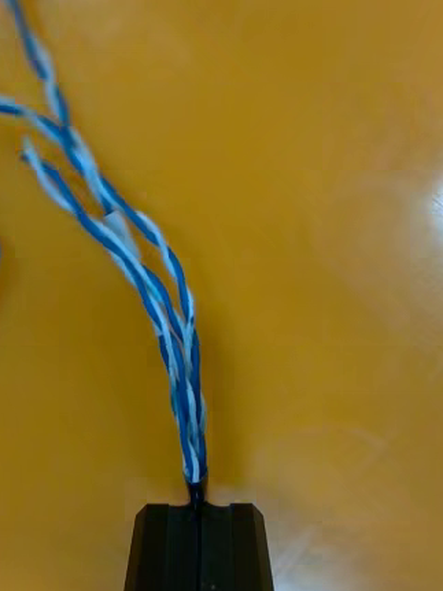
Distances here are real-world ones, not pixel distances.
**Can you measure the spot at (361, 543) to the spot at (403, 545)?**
1.0 cm

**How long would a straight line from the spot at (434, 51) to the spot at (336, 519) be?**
9.8 cm

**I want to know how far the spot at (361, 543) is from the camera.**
12.6 cm

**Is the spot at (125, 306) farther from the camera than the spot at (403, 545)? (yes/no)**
No

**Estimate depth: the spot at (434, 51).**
9.4 cm

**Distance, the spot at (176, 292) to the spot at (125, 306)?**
1.0 cm

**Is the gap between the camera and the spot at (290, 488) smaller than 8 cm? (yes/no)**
No

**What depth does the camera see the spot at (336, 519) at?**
12.4 cm

